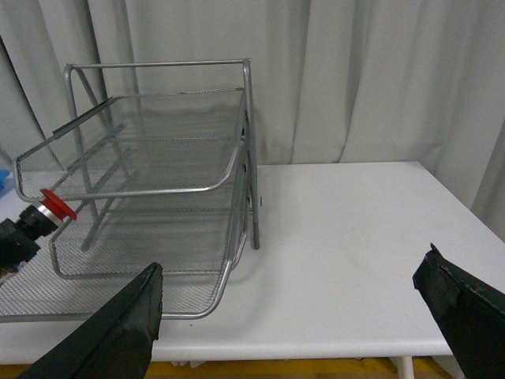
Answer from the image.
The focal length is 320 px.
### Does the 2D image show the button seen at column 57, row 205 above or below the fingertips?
Above

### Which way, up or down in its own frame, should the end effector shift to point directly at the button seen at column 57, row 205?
Down

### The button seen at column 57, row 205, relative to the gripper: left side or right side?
Left

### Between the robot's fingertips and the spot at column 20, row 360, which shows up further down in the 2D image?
The spot at column 20, row 360

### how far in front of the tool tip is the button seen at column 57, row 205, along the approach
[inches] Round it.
About 7 inches

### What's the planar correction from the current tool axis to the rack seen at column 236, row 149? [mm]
Left by 28 millimeters, down by 66 millimeters

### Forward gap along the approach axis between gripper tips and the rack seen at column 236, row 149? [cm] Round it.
About 26 centimeters

